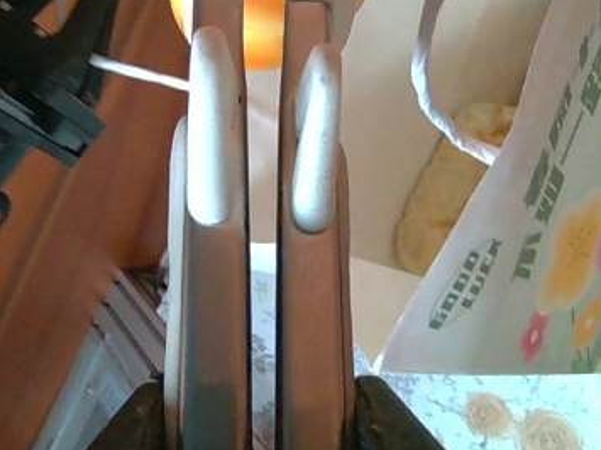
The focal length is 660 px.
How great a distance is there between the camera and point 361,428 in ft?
0.261

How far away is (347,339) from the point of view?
0.275 ft

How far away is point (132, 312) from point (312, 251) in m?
0.658

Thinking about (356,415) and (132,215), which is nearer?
(356,415)

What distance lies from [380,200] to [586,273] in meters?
0.108

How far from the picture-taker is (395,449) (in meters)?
0.072

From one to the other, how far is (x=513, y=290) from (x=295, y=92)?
0.594 feet

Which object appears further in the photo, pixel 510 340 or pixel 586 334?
pixel 586 334

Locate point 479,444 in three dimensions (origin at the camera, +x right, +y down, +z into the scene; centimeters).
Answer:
(11.6, 14.2, 44.6)

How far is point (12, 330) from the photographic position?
26.89 inches

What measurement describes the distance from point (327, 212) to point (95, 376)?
0.713m

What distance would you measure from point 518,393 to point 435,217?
13.8 centimetres

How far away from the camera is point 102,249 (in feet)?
2.314

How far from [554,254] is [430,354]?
8.2 cm

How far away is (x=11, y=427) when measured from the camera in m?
0.754

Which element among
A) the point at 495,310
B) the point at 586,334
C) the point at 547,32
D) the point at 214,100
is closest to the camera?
the point at 214,100

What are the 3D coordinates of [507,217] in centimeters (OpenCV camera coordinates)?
(6.4, -0.3, 21.0)

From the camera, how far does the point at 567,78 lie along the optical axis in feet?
0.701

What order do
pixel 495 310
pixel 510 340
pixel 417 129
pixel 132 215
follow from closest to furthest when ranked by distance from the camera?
1. pixel 495 310
2. pixel 510 340
3. pixel 417 129
4. pixel 132 215

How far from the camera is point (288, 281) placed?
0.275 ft

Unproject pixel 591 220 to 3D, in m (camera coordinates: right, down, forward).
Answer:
(0.118, -0.002, 0.278)

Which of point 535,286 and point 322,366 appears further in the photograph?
point 535,286

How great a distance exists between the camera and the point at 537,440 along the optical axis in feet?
1.388
